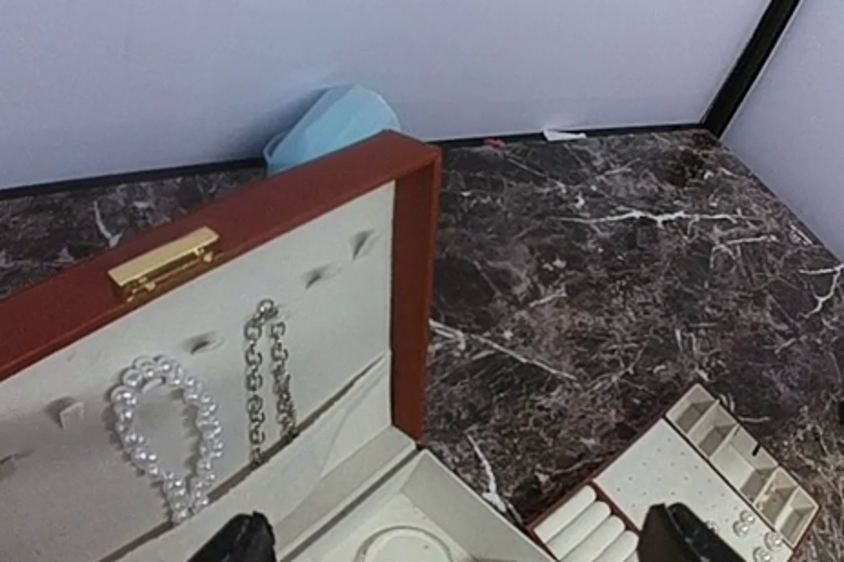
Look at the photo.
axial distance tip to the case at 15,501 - 34 mm
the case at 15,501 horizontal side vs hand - left
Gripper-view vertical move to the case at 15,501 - down
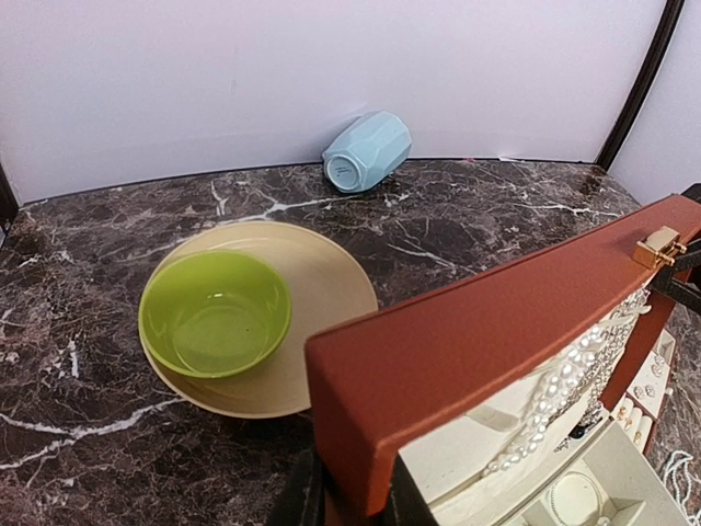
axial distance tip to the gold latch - 24 mm
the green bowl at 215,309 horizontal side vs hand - left
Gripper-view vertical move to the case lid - up
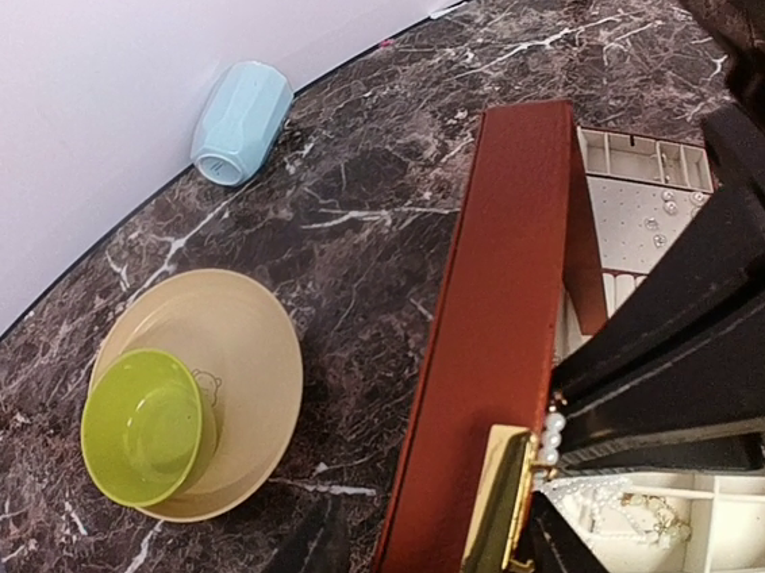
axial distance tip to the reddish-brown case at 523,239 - 42 mm
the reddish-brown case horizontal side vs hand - right
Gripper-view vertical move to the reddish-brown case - up
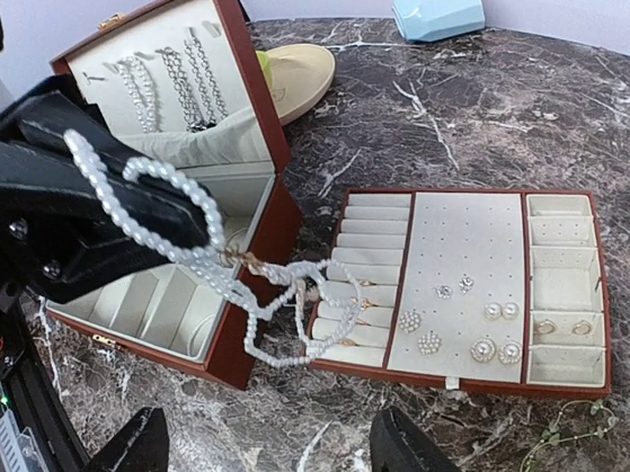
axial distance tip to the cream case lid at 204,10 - 251 mm
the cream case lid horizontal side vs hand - left
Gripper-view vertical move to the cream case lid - up
